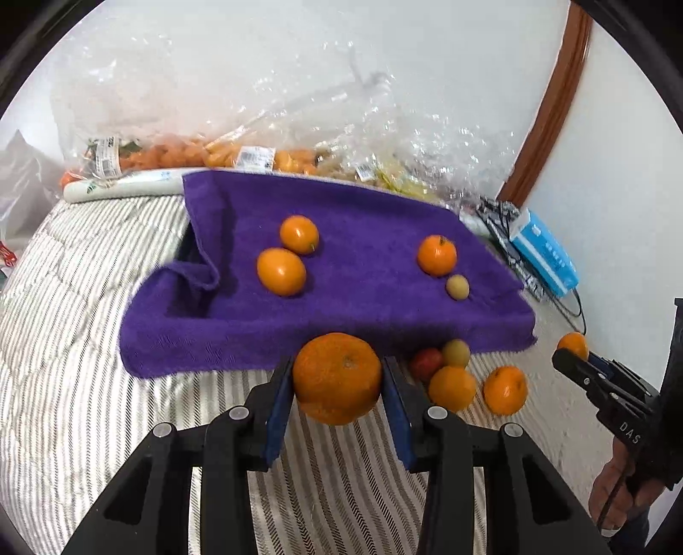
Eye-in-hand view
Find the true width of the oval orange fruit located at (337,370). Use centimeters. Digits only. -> 3.6
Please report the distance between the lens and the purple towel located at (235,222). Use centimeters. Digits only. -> 24.1
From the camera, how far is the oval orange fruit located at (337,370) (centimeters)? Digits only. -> 10.0
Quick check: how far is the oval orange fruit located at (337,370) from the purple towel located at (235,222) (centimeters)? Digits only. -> 20.2
